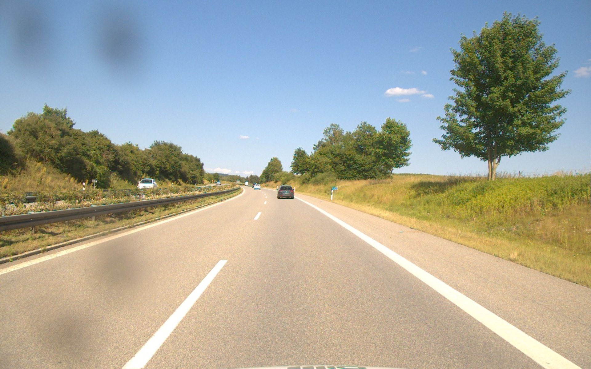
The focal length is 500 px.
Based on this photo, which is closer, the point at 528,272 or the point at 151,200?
the point at 528,272

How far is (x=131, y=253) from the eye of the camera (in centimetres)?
1134

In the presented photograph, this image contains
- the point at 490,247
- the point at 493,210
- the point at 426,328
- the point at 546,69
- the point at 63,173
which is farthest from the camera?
the point at 63,173

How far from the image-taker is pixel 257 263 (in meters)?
9.94

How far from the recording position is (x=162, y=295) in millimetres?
6989

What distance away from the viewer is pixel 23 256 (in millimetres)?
10216

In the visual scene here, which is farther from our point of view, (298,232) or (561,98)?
(561,98)

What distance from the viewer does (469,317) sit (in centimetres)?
597

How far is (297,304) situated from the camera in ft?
21.2

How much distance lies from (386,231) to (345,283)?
9589mm

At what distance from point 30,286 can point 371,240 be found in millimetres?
8969

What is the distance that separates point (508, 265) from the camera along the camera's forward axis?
32.1 feet

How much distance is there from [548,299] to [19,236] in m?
11.3

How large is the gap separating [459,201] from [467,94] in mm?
7627

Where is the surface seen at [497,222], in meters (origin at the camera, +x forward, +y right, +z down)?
(20.74, 8.22, 1.62)

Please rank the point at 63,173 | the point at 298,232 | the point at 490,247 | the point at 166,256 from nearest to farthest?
the point at 166,256 → the point at 490,247 → the point at 298,232 → the point at 63,173

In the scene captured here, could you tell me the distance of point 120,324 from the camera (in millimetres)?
5531

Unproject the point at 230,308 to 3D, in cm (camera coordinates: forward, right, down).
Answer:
(629, -88, 153)

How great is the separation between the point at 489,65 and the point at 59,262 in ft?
88.0

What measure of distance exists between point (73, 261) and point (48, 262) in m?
0.46

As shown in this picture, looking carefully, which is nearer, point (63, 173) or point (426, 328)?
point (426, 328)

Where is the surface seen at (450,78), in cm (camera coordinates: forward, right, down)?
(3122, 945, -615)

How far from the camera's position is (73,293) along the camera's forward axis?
23.4 ft
